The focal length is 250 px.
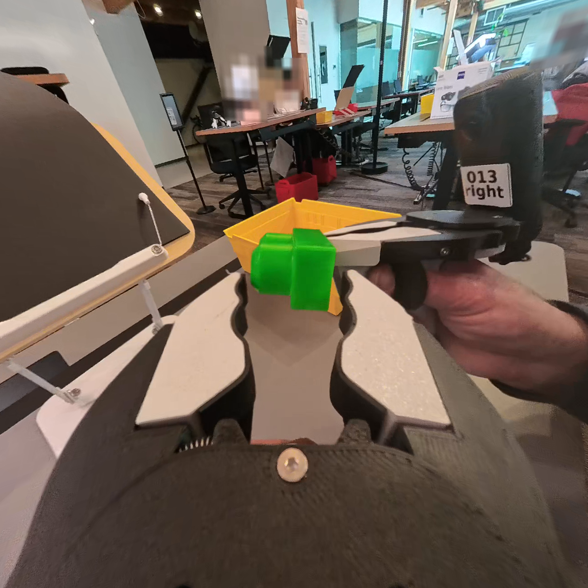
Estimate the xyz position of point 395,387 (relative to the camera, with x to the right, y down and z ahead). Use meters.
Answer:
(0.028, 0.026, 0.068)

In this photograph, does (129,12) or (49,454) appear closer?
(49,454)

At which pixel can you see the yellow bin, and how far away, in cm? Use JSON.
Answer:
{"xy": [305, 216], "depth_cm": 61.3}

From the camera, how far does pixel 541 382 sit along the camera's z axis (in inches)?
6.89

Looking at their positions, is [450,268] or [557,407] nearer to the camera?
[450,268]

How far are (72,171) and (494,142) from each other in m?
0.427

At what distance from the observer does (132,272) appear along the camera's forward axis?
28.2 centimetres

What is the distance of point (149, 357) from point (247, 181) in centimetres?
447.2

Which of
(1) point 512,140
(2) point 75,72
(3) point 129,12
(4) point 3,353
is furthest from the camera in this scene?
(3) point 129,12

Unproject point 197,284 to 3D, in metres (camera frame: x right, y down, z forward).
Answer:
(-0.219, -0.023, 0.559)

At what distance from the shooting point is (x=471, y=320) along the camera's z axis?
16.8cm

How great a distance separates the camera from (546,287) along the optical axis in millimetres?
402

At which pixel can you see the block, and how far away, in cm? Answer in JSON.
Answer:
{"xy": [292, 269], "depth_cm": 12.8}

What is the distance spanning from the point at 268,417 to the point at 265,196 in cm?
334.9

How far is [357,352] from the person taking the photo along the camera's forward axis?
79 mm

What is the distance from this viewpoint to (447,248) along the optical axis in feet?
0.476

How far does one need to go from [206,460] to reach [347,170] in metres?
4.284

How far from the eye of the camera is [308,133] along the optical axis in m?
2.966

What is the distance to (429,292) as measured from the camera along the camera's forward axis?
0.167 meters

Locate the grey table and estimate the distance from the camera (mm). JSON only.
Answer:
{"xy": [291, 343], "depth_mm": 385}
